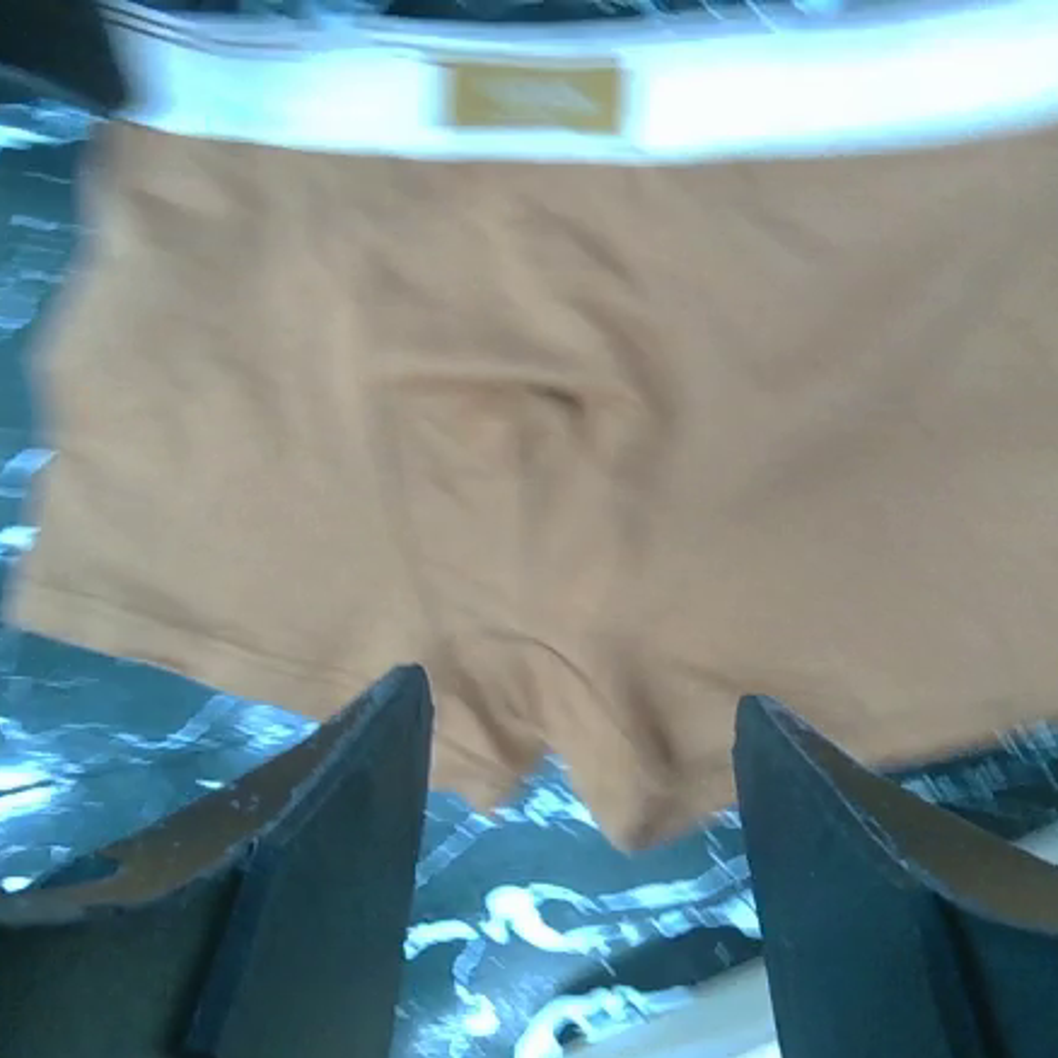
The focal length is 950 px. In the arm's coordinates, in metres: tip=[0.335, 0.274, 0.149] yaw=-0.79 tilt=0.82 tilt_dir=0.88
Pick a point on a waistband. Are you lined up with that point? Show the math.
Waistband: at (936, 73)
Spot straight below the gripper: (628, 629)
Error right in the image ~ 0.089 m
Error up in the image ~ 0.158 m
Image right, in the arm's axes = (cos(yaw), sin(yaw)) = (cos(-0.79), sin(-0.79)) = (0.704, -0.710)
Image up, in the arm's axes = (-sin(yaw), cos(yaw)) = (0.710, 0.704)
Move = error right * image right + error up * image up = 0.089 * (0.704, -0.710) + 0.158 * (0.710, 0.704) = (0.175, 0.048) m
Target = tip + move = (0.335, 0.274) + (0.175, 0.048) = (0.510, 0.322) m
Distance to move = sqrt(0.175**2 + 0.048**2) = 0.181 m
Lined up (within 0.02 m)? 0.181 >= 0.02, so no
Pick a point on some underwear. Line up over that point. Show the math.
Underwear: at (634, 380)
Spot straight below the gripper: (628, 629)
Error right in the image ~ 0.003 m
Error up in the image ~ 0.074 m
Image right, in the arm's axes = (cos(yaw), sin(yaw)) = (cos(-0.79), sin(-0.79)) = (0.704, -0.710)
Image up, in the arm's axes = (-sin(yaw), cos(yaw)) = (0.710, 0.704)
Move = error right * image right + error up * image up = 0.003 * (0.704, -0.710) + 0.074 * (0.710, 0.704) = (0.055, 0.050) m
Target = tip + move = (0.335, 0.274) + (0.055, 0.050) = (0.390, 0.324) m
Distance to move = sqrt(0.055**2 + 0.050**2) = 0.074 m
Lined up before moving (within 0.02 m)? 0.074 >= 0.02, so no
